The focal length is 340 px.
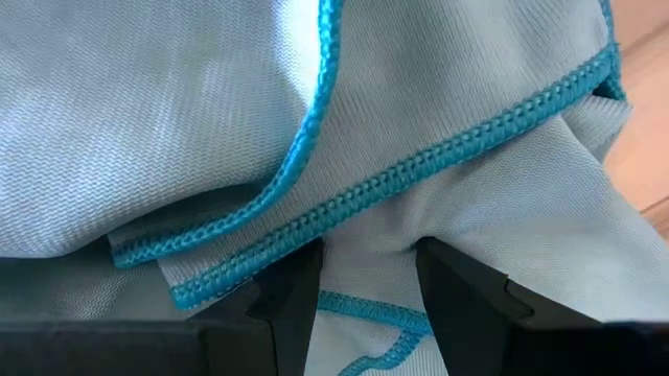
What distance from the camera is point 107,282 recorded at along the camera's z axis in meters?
0.084

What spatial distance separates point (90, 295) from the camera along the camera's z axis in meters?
0.083

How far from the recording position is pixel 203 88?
71 millimetres

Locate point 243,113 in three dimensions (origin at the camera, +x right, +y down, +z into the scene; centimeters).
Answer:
(-2.0, -1.6, 7.1)

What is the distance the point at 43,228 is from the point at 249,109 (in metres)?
0.045

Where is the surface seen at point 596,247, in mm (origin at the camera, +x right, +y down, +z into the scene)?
(78, 17, 101)

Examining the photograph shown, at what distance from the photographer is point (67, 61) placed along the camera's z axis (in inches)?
2.74

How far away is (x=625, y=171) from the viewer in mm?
108

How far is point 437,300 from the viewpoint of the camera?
8.8cm

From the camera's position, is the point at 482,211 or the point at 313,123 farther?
the point at 482,211

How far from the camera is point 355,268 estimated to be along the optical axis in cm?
10.0

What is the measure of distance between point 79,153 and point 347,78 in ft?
0.184

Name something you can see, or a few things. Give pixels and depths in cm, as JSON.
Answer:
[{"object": "cloth", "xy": [368, 251], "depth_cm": 9.7}, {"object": "light blue towel", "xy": [365, 226], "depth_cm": 9.2}]

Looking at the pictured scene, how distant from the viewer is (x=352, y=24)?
0.243 feet

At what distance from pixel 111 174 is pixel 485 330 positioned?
78mm

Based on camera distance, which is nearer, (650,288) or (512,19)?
(512,19)
